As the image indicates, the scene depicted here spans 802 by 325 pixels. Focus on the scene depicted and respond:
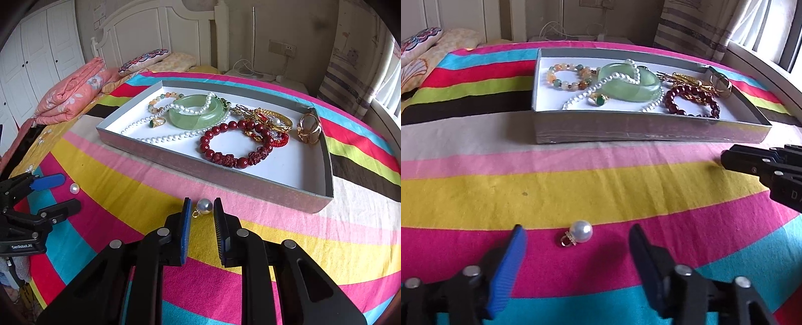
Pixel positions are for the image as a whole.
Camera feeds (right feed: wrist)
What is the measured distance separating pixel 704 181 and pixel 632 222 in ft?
0.27

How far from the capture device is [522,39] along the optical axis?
88.0 centimetres

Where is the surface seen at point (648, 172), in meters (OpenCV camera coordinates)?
(0.037, 0.008, 0.170)

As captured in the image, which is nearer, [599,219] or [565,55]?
[599,219]

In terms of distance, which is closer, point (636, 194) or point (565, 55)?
point (636, 194)

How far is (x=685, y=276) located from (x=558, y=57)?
29.7 centimetres

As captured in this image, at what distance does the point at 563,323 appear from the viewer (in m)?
0.09

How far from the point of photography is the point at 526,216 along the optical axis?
130mm

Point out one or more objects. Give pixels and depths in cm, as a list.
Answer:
- striped cloth (474, 190): 13.6 cm
- pearl earring (579, 232): 11.8 cm

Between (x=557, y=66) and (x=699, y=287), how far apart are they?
0.941 feet

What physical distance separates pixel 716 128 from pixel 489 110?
0.784 feet

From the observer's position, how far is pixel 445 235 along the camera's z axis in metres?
0.11

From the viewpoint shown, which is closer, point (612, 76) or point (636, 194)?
point (636, 194)

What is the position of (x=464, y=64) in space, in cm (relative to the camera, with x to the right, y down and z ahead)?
(-23.2, -17.9, 29.2)

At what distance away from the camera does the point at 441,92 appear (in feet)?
0.73

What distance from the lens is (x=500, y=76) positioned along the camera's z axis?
26.1cm

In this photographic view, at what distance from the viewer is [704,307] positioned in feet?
0.17

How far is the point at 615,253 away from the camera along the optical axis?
0.401 ft
